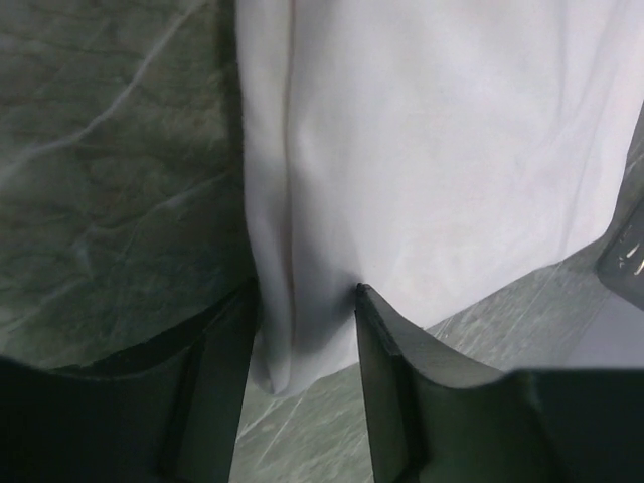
- How far off is the spot at pixel (398,96) from whoever took this picture (cm)? Round it. Reply in plain English.
- The scene depth at the spot at pixel (398,96) is 13 cm.
- Along the viewing direction, how far away is the spot at pixel (547,129) (cm)? Round it. Reply in plain English.
- Looking through the camera, the spot at pixel (547,129) is about 19 cm away.
- How far from the camera would you say the spot at pixel (71,277) is (cm)? Round it. Reply in plain English.
- The spot at pixel (71,277) lies at roughly 11 cm from the camera.
